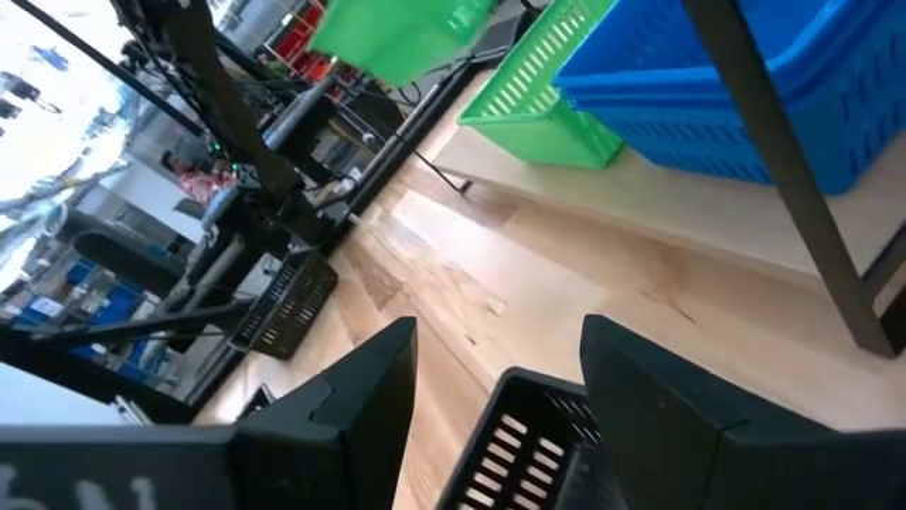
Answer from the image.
[request] Report the horizontal and vertical correction that brings the gripper in line with the blue basket near 640,78. (Unit: millimeters)
[reply] right 53; up 59
[request] How much further along its pointing direction must the tool tip go to reach the level of the blue basket near 640,78, in millimeters? Number only.
[reply] 75
[request] So is the green basket near 542,126 left of the fingers, or right of them?
[reply] right
